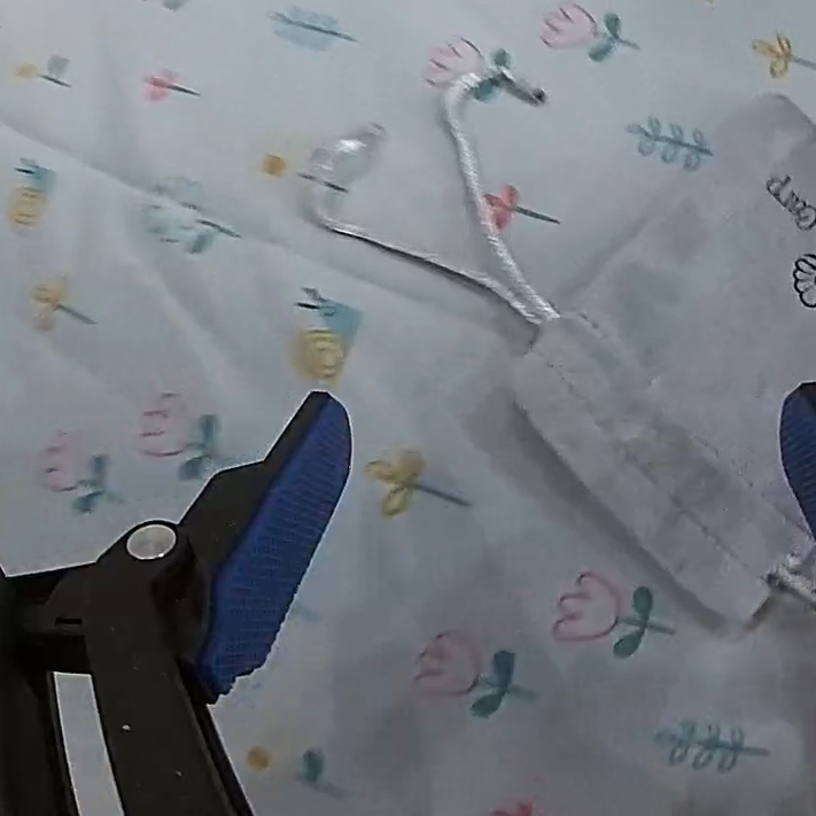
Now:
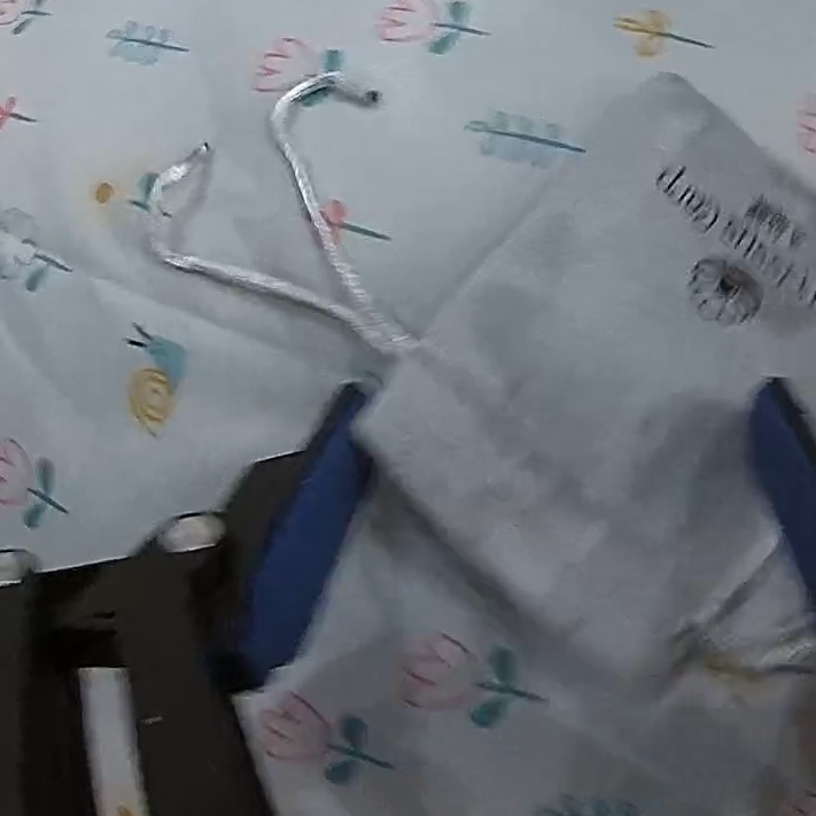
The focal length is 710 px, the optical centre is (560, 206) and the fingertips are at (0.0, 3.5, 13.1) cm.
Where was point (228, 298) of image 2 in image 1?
[396, 267]
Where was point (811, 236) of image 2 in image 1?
out of view
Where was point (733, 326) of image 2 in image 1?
out of view
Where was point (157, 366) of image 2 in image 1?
[329, 327]
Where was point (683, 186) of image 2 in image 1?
[789, 190]
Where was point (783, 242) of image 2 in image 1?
out of view
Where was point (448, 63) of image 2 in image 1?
[605, 70]
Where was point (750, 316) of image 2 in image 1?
out of view
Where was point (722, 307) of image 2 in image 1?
out of view
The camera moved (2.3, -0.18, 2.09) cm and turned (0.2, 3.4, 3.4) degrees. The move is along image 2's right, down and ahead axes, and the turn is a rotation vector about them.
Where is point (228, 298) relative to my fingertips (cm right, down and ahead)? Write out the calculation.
In image 1: (396, 267)
Lens distortion: too large to triangulate
Estimated depth ≈ 12.6 cm
Right of the camera ≈ -6.4 cm
Down from the camera ≈ 1.8 cm
From the fingertips = (right, down, depth) - fingertips = (-6.4, 1.8, 12.6) - (0.0, 3.5, 13.1) = (-6.4, -1.7, -0.5) cm
Would the fingertips close on that exact spot? no
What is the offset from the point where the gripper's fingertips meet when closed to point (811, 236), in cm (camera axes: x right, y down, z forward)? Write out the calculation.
In image 1: out of view, so can't triangulate
Estimated depth ≈ 12.7 cm
Right of the camera ≈ 4.7 cm
Down from the camera ≈ 0.6 cm
From the fingertips = (right, down, depth) - fingertips = (4.7, 0.6, 12.7) - (0.0, 3.5, 13.1) = (4.7, -2.9, -0.4) cm
Would the fingertips close on that exact spot? no
